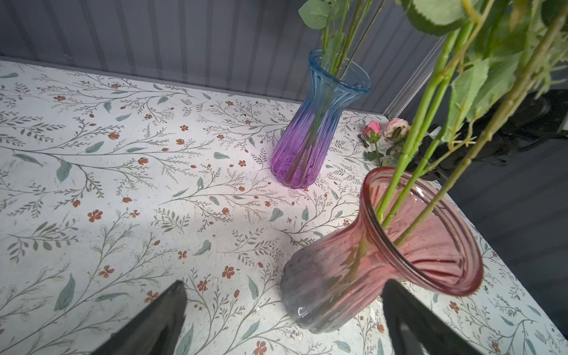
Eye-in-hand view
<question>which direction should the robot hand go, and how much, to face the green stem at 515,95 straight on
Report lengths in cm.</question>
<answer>right: 14.8, up: 7.5</answer>
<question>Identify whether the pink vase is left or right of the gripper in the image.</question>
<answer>right</answer>
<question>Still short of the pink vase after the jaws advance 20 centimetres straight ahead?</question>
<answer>no</answer>
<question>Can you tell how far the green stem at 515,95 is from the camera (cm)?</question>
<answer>12.5</answer>
